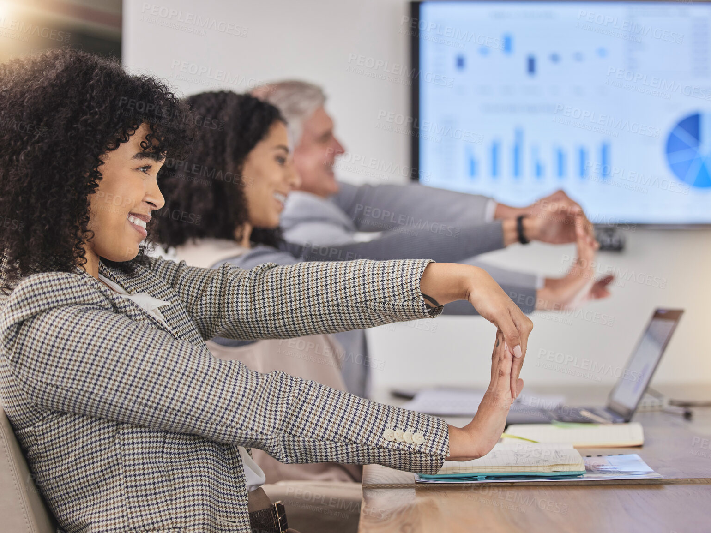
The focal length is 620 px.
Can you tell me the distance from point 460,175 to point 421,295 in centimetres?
131

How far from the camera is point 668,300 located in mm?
2142

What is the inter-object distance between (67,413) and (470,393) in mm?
1193

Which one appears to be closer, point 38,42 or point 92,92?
point 92,92

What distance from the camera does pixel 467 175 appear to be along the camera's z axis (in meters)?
2.13

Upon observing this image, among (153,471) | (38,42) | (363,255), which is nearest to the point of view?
(153,471)

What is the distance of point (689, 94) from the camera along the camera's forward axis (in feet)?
6.89

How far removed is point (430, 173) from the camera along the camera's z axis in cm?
213

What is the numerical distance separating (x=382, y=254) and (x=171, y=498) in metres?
1.14

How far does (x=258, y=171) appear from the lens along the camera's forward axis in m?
1.75

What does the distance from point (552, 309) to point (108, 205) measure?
4.57 ft

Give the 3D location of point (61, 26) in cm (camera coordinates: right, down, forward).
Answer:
(-132, -107, 280)

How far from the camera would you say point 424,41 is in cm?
212

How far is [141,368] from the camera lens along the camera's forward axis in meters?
0.73

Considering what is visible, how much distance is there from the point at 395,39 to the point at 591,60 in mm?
667

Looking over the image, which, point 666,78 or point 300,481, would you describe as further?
point 666,78

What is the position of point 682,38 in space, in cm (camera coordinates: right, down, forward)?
(110, -77, 210)

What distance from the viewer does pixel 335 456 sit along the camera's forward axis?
0.77 metres

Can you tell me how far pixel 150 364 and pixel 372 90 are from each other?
1.62 meters

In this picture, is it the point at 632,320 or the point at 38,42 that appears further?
the point at 38,42

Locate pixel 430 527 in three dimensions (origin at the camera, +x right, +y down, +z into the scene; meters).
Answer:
(0.09, 0.30, 0.71)

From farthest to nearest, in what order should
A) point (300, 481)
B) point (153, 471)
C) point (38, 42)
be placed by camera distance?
point (38, 42), point (300, 481), point (153, 471)

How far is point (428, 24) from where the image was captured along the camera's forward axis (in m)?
2.12
